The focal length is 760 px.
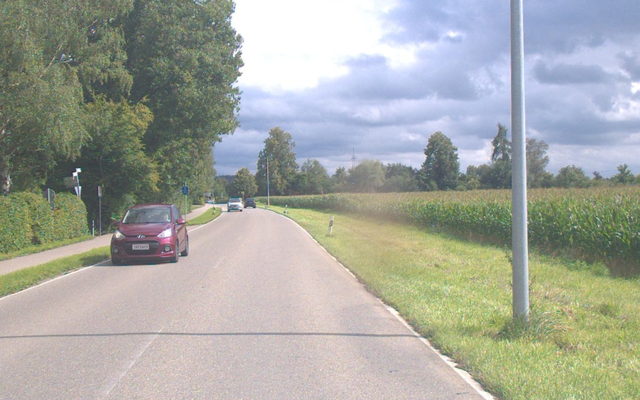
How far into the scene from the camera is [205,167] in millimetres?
64267

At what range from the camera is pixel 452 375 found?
6.89 metres

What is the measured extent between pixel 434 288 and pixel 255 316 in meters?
4.43

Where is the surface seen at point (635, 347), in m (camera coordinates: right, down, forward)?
(3.46, 1.55, 8.57)

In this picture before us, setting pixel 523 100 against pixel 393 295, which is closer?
pixel 523 100

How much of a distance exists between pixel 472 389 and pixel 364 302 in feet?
18.1

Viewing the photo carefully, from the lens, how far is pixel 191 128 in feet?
197

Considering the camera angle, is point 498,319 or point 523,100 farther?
point 498,319

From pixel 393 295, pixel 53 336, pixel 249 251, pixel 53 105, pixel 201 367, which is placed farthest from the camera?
pixel 53 105

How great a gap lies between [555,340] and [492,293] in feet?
16.1

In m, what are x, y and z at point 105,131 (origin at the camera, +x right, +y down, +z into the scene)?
(-13.28, -4.06, 46.62)

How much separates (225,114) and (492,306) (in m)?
49.6

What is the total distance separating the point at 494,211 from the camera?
31671mm

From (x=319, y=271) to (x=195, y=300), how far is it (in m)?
5.29

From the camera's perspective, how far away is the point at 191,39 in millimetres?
56423

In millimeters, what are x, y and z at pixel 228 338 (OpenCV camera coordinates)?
(-1019, 1466, 8416)

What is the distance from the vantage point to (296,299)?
1187 centimetres

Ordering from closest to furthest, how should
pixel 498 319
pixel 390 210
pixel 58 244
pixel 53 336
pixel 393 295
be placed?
pixel 53 336 < pixel 498 319 < pixel 393 295 < pixel 58 244 < pixel 390 210

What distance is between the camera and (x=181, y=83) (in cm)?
5471

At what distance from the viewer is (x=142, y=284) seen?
46.6ft

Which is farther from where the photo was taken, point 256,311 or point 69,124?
point 69,124

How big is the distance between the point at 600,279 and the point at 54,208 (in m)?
26.6

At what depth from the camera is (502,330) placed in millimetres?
9282
